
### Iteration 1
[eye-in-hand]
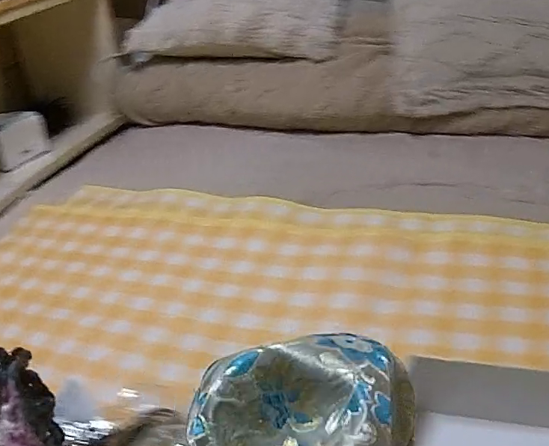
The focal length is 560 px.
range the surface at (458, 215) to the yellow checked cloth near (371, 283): 15.8 centimeters.
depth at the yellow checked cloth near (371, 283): 50.8 centimeters.

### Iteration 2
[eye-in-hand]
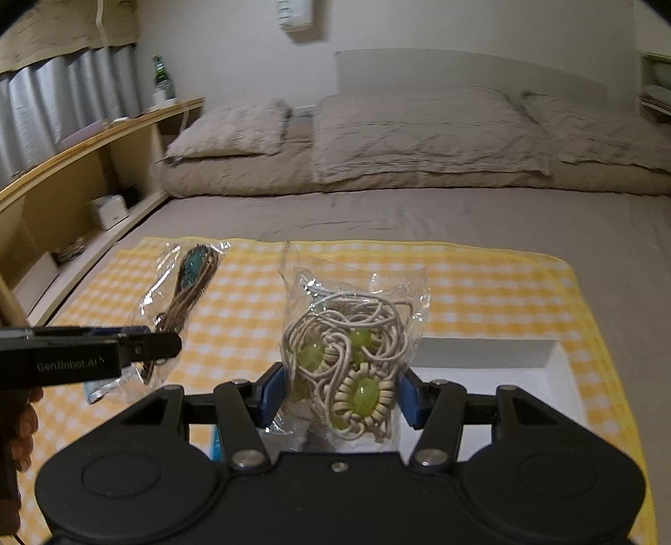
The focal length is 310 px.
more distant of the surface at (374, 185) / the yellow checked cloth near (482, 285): The surface at (374, 185).
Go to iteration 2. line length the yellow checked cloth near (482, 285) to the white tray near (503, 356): 16.2 centimeters.
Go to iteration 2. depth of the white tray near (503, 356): 32.8 centimeters.
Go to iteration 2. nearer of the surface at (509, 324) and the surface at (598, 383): The surface at (598, 383).
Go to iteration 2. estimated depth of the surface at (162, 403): 7.7 centimeters.
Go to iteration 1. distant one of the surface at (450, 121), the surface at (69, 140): The surface at (69, 140).
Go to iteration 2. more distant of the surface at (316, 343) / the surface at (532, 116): The surface at (532, 116).
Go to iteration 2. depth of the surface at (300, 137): 86.9 centimeters.
